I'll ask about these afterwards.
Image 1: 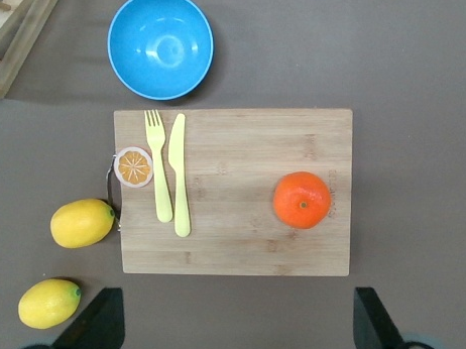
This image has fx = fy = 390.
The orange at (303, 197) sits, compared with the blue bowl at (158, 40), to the right in the photo.
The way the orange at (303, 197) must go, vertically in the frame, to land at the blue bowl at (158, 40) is up.
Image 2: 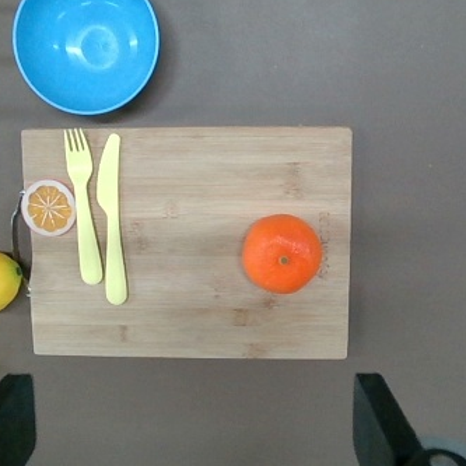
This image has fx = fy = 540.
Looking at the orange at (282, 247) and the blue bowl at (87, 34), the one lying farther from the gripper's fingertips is the blue bowl.
